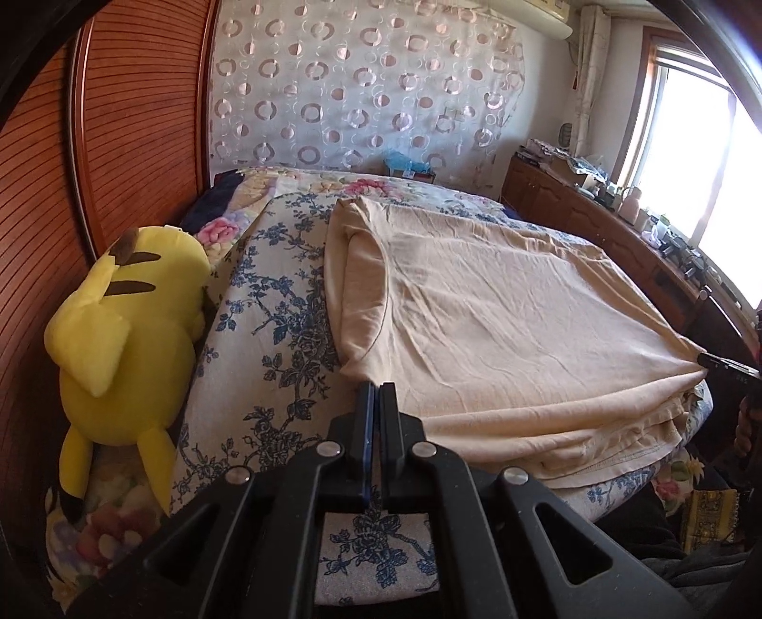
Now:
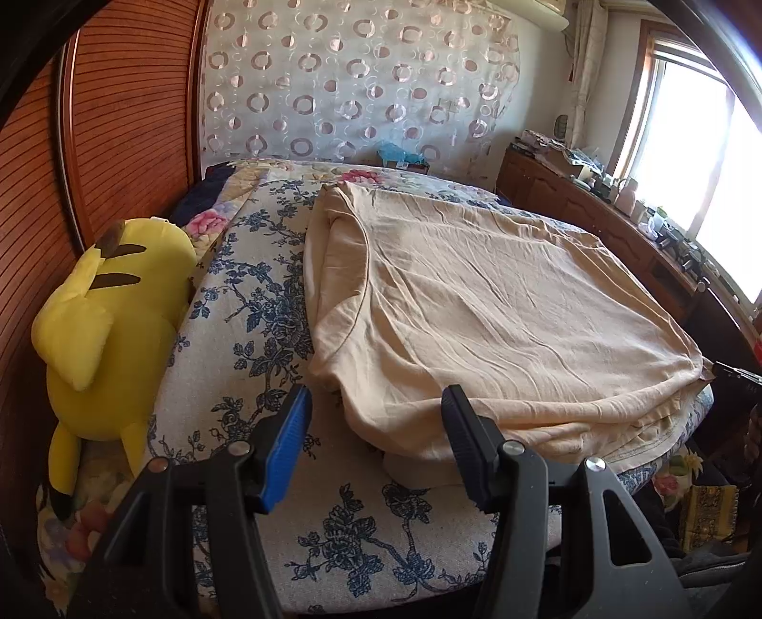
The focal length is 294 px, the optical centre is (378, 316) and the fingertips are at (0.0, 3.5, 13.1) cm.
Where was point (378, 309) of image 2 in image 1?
[399, 322]
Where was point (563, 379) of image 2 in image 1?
[568, 387]
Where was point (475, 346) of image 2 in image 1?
[487, 357]
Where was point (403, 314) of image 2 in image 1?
[421, 326]
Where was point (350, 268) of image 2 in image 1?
[370, 282]
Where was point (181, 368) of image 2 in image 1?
[211, 379]
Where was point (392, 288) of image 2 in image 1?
[410, 302]
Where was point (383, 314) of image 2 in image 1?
[403, 327]
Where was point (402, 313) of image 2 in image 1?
[420, 325]
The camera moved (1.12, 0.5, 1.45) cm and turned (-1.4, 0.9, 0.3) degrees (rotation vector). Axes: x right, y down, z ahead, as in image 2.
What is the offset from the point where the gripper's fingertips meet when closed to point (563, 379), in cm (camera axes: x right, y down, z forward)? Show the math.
Match in image 1: (568, 387)
Lens distortion: too large to triangulate
Depth ≈ 17.5 cm
Right of the camera ≈ 13.1 cm
Down from the camera ≈ 4.5 cm
From the fingertips = (right, down, depth) - fingertips = (13.1, 4.5, 17.5) - (0.0, 3.5, 13.1) = (13.1, 1.0, 4.4) cm
Is that point where the fingertips would close? no
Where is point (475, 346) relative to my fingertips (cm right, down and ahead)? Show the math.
Match in image 1: (487, 357)
Lens distortion: small
Without the rotation = (487, 357) rotated by (1.4, -0.9, -0.3) degrees = (482, 349)
Shift in x = 482 - 475 = 7 px, too small to triangulate
Depth ≈ 18.3 cm
Right of the camera ≈ 6.3 cm
Down from the camera ≈ 2.0 cm
From the fingertips = (right, down, depth) - fingertips = (6.3, 2.0, 18.3) - (0.0, 3.5, 13.1) = (6.3, -1.5, 5.2) cm
Is that point where the fingertips would close? no
